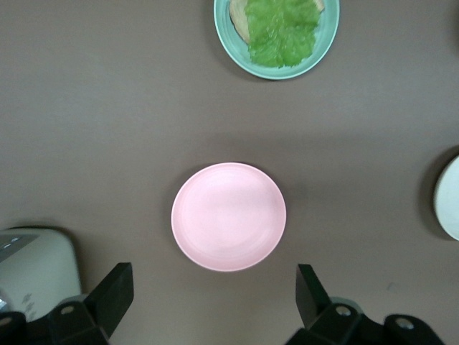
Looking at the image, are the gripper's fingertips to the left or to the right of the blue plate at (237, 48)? Left.
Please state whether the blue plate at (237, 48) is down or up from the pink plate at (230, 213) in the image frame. Up.
